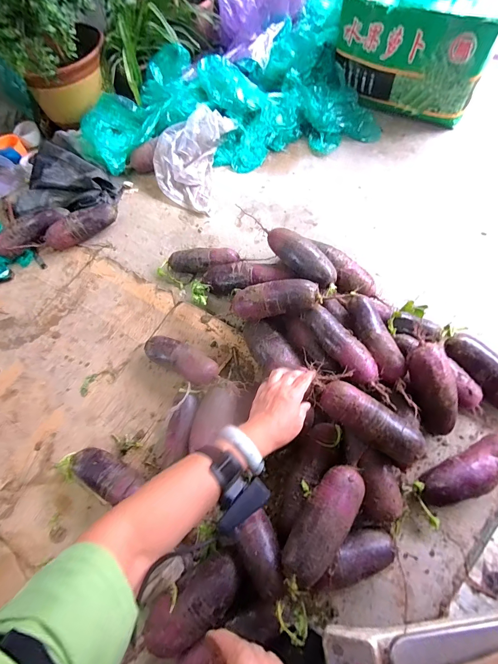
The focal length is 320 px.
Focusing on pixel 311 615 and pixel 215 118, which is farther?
pixel 215 118

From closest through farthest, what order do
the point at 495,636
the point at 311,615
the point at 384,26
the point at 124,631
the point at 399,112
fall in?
1. the point at 124,631
2. the point at 495,636
3. the point at 311,615
4. the point at 384,26
5. the point at 399,112

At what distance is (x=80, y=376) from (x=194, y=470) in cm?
53.2

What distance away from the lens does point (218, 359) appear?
0.749 meters

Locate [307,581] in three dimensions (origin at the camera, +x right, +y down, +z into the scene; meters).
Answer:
(0.087, 0.370, 0.472)

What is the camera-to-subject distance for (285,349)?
0.672 meters

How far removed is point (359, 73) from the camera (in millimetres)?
978

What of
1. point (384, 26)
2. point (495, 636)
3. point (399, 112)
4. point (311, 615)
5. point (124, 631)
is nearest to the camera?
point (124, 631)

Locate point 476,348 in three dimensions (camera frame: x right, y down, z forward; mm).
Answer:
(462, 34, 646)

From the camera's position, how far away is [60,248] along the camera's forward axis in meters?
0.921

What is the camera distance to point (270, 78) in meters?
1.055

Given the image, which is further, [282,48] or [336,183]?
[282,48]

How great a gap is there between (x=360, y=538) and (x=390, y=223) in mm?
763

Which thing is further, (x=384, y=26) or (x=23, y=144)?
(x=23, y=144)

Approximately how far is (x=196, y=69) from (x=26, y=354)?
102.4 centimetres

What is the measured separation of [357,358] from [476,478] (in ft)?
0.927

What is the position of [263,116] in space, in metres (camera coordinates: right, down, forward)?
(0.048, -0.695, 1.024)

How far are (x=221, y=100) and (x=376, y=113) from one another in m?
0.511

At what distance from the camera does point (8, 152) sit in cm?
108.5

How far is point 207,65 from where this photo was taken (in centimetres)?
101.4

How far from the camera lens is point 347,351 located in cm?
59.7

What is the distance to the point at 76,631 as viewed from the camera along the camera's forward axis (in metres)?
0.209

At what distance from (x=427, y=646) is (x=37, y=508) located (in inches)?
28.10
